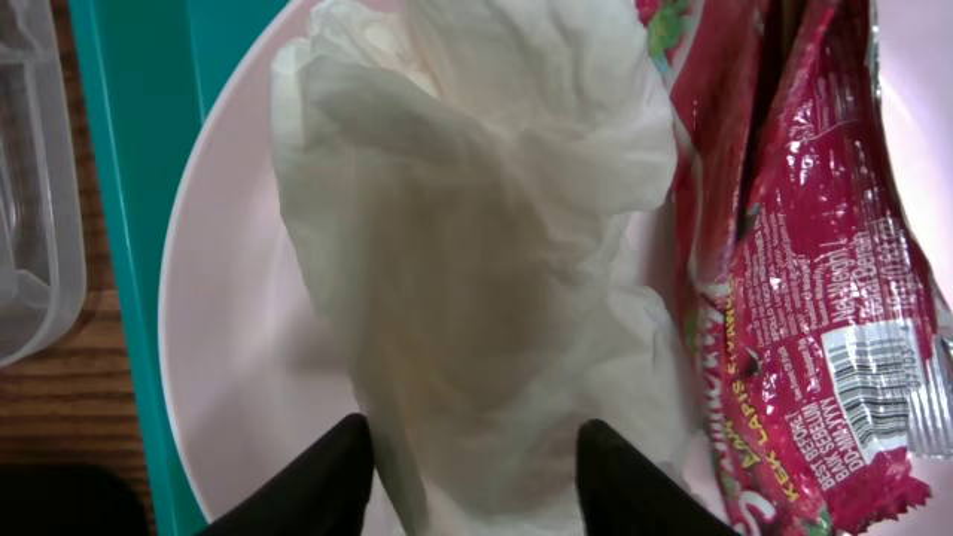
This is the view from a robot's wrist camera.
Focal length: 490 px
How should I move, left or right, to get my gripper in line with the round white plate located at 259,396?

For the round white plate located at 259,396, it's left.

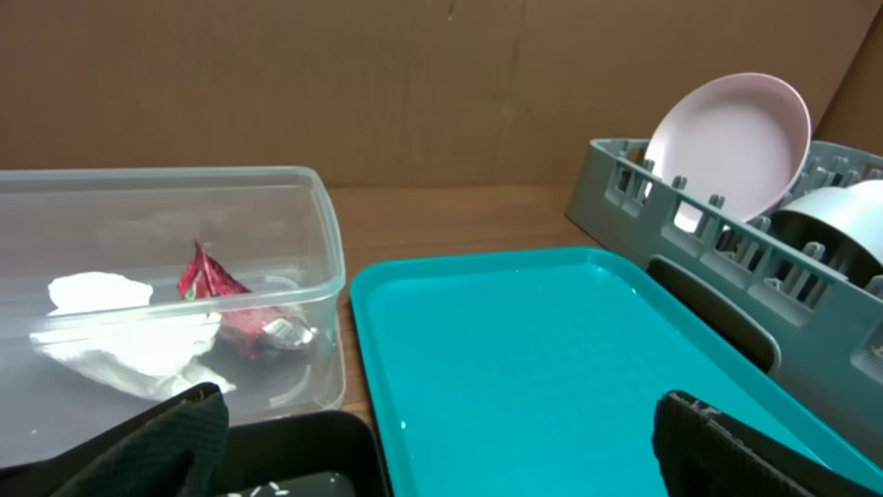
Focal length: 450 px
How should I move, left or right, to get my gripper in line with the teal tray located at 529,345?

For the teal tray, it's right.

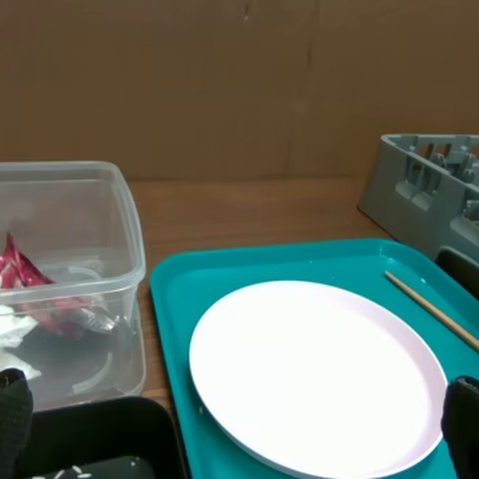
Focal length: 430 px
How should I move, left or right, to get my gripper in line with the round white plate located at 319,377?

For the round white plate located at 319,377, it's right.

